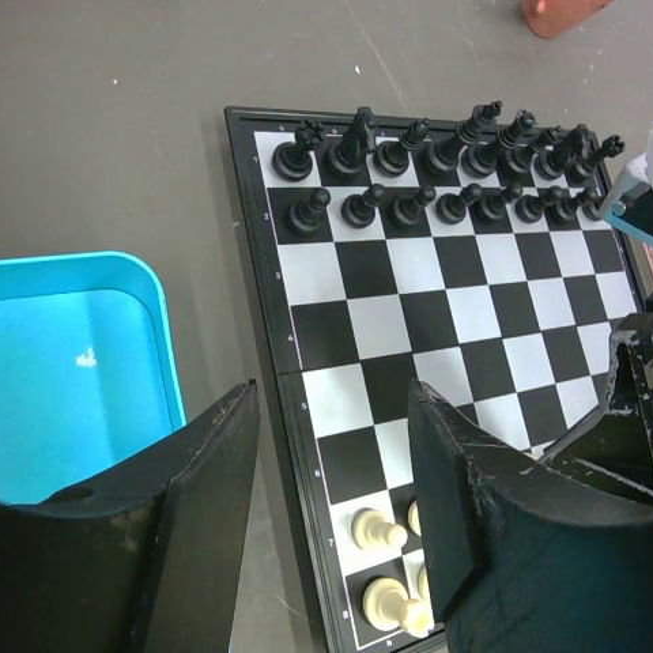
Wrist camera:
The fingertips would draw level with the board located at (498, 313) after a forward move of 15.2 cm.
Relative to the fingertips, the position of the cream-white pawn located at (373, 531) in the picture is lower.
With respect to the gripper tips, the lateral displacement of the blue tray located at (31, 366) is 14.2 cm left.
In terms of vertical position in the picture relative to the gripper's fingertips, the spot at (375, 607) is further down.
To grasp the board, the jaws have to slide right.
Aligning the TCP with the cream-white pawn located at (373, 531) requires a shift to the right.
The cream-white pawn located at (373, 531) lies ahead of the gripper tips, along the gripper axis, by 1.2 cm.
